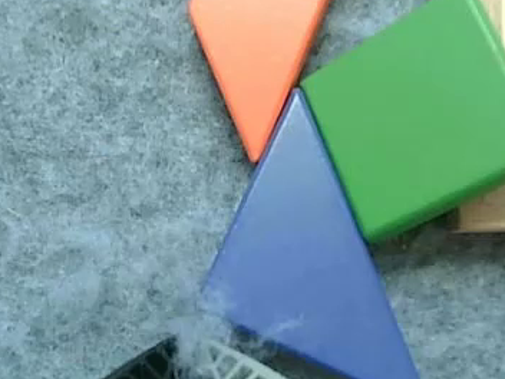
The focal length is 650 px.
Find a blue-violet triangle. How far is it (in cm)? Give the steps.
Pixel: (309, 267)
Opposite edges: (214, 312), (366, 248)
Size in the image = sqrt((366 - 214)**2 + (312 - 248)**2) = 165 px
Real size ~ 3.1 cm
Distance from the camera = focal length * real size / size in the image = 650 * 3.1 / 165 = 12.2 cm
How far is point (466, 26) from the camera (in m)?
0.113
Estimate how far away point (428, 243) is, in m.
0.130
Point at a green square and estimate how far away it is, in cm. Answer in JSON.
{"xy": [428, 109], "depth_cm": 11.5}
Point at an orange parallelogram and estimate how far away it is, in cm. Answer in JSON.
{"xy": [267, 10], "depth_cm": 12.6}
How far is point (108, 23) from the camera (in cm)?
13.7
